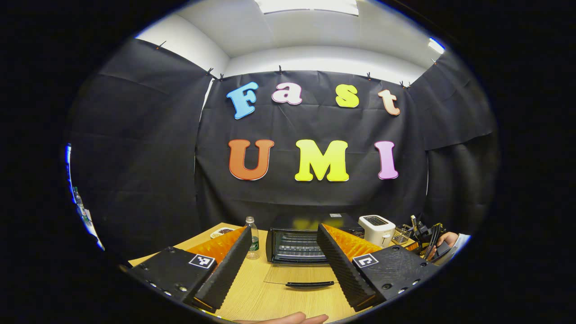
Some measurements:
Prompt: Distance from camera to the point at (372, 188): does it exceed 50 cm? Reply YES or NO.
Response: YES.

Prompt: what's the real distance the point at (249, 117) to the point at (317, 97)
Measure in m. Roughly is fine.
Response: 0.51 m.

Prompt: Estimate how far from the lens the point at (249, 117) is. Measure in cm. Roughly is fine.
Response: 93 cm.

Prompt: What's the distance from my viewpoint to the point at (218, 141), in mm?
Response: 896 mm.

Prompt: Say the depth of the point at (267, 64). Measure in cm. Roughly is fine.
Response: 106 cm.

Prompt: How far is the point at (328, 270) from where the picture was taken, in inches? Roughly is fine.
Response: 14 in.

